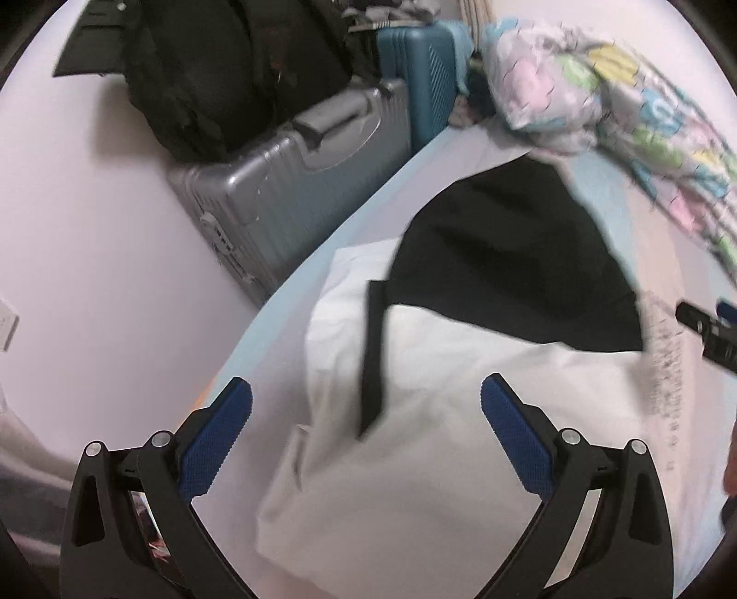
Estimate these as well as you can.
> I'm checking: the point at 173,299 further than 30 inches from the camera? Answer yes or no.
No
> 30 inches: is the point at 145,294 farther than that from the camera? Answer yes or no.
No
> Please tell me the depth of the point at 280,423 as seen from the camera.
Approximately 10.7 inches
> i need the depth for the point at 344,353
Approximately 12.1 inches
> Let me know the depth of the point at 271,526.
Approximately 7.8 inches
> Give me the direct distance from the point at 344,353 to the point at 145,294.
Approximately 16.2 inches
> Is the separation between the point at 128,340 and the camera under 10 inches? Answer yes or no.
No
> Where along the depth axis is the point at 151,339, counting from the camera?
Approximately 18.1 inches
